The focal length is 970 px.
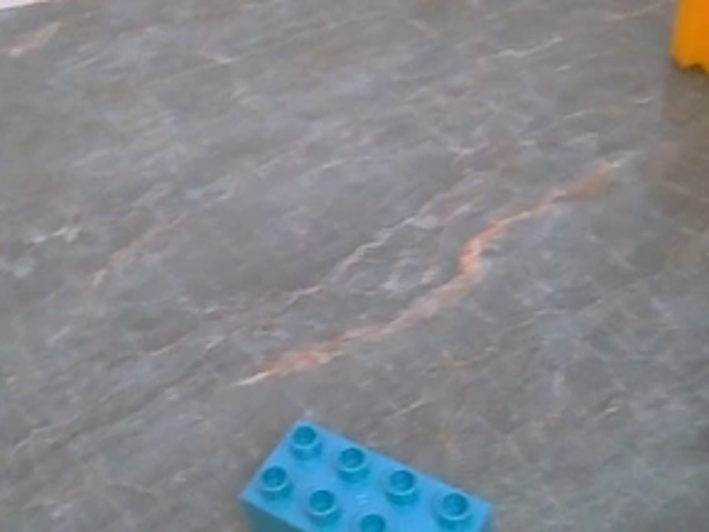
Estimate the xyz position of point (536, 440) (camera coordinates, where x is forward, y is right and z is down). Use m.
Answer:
(0.302, 0.056, 0.054)

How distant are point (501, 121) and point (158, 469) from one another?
217 mm

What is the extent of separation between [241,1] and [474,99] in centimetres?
16.2

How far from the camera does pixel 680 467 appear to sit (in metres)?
0.291

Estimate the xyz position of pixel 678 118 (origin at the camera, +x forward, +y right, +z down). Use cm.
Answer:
(41.6, 13.7, -6.3)

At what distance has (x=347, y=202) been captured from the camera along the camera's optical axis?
0.392 metres

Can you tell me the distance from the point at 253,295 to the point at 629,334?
0.437 ft

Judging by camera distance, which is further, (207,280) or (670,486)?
(207,280)

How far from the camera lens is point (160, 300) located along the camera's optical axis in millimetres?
359

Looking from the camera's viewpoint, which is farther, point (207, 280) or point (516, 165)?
point (516, 165)

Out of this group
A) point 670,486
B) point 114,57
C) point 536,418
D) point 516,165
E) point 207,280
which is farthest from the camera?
point 114,57

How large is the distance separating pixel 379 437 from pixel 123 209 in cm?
16.1

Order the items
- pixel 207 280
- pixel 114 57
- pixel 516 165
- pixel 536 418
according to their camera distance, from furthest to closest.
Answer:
pixel 114 57 > pixel 516 165 > pixel 207 280 > pixel 536 418

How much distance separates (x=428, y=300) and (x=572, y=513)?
0.316 feet

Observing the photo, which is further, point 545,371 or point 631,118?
point 631,118

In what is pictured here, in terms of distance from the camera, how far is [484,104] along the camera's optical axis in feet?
1.430

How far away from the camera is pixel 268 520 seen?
0.893 feet

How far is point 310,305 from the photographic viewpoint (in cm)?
35.2

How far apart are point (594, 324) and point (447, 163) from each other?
10.5cm

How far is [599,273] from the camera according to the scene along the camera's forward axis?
0.353 m

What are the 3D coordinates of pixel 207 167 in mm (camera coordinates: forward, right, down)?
(417, -64, -43)

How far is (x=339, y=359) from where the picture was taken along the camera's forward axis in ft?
1.088

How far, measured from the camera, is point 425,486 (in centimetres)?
26.9
